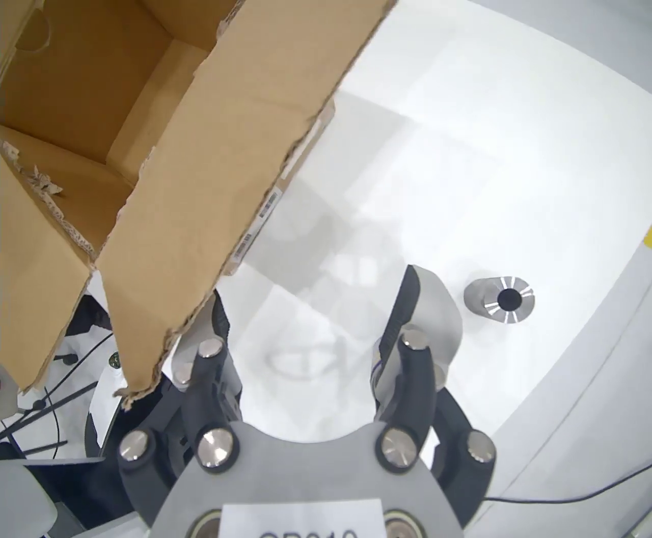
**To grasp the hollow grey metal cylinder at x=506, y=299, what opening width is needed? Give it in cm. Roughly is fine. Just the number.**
4

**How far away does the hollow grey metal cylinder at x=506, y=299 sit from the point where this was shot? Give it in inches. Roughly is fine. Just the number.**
7

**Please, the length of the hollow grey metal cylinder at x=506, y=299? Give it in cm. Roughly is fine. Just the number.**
6

